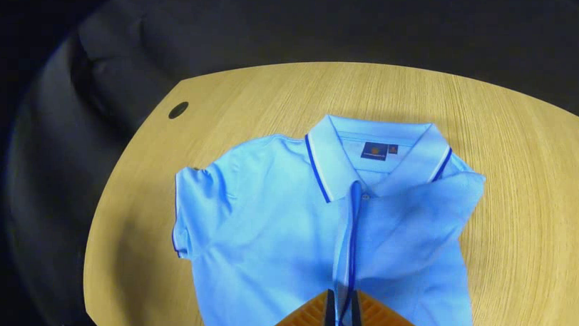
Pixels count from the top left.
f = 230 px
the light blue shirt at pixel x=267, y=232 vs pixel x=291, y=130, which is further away Given the light blue shirt at pixel x=267, y=232 and pixel x=291, y=130, the farther one from the lens is pixel x=291, y=130.
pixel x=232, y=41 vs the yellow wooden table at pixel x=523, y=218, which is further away Given pixel x=232, y=41 and the yellow wooden table at pixel x=523, y=218, the farther one from the lens is pixel x=232, y=41.
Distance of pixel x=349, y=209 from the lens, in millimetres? From where the picture was taken, pixel x=349, y=209 is about 205 millimetres away.
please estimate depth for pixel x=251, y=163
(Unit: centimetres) The camera sees pixel x=251, y=163 at a depth of 29.6 centimetres.
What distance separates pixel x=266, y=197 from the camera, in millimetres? From where the picture was taken, pixel x=266, y=197 is about 260 millimetres away.
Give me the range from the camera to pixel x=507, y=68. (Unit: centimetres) Along the camera's viewing axis, pixel x=507, y=68 is 22.1 centimetres out.
